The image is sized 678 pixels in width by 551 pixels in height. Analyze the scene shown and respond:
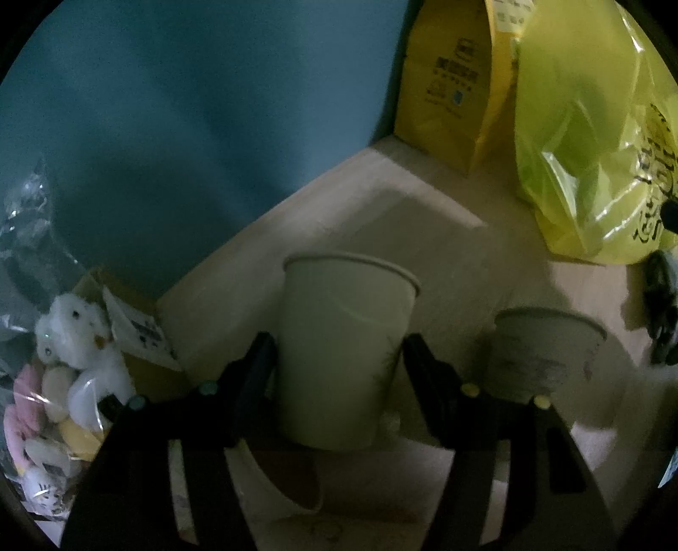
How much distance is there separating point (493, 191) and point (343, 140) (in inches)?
5.64

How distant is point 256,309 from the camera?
0.176m

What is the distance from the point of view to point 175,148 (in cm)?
12.3

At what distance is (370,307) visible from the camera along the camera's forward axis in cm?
10.1

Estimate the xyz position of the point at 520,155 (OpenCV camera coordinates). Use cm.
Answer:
(14.5, -9.6, 15.2)

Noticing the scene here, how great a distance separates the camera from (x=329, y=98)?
154 millimetres

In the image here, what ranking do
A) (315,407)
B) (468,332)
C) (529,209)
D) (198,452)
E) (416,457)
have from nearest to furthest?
(198,452) → (315,407) → (416,457) → (468,332) → (529,209)

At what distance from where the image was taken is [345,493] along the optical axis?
0.114 m

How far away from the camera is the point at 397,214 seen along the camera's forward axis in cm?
19.5

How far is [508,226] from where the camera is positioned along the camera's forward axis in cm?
17.9

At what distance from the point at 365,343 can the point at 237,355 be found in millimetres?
104

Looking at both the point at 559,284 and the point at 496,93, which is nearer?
the point at 496,93

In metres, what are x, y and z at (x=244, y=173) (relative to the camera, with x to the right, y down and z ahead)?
(-0.069, -0.078, 0.175)

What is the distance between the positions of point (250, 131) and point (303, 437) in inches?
7.04

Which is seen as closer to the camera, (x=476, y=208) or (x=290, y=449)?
(x=290, y=449)

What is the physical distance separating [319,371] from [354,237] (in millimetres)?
117

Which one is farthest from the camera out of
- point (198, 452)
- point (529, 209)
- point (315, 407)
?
point (529, 209)

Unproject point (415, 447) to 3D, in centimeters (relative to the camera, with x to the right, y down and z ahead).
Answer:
(4.6, 10.0, 12.3)

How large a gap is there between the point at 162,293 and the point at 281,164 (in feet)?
0.493

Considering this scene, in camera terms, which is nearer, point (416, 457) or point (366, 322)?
point (366, 322)

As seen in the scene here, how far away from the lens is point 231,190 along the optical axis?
179 millimetres

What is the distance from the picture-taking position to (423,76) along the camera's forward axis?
153 millimetres

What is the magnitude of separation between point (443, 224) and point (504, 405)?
5.86 inches
